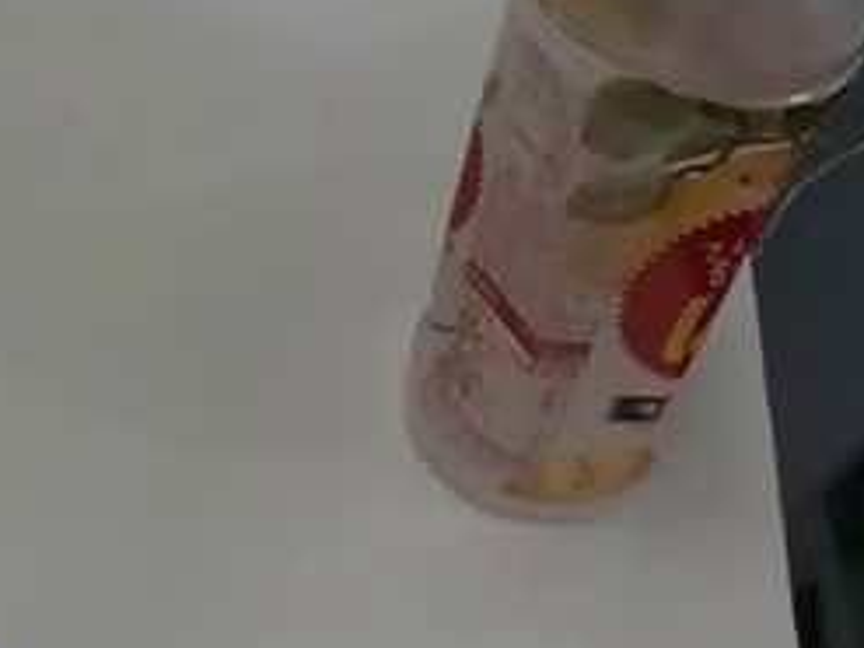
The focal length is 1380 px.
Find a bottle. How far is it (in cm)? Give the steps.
Position in the image: (687, 8)
Opposite edges: (510, 4), (841, 91)
Span in pixels = √((841 - 510)² + (91 - 4)²) = 342 px
Actual span ≈ 6.2 cm
Distance from the camera = focal length × actual span / span in pixels = 1380 × 6.2 / 342 = 25.0 cm
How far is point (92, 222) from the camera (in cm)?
37.7
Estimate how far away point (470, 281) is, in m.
0.300
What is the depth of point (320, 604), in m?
0.322
